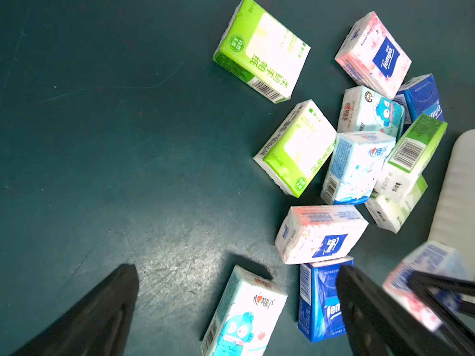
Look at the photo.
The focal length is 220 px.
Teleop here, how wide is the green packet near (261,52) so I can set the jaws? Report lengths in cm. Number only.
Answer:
7.2
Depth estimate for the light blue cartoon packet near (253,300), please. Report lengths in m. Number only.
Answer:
0.190
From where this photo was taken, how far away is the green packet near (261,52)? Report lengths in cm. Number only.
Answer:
18.3
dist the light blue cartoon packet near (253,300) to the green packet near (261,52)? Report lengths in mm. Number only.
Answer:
199
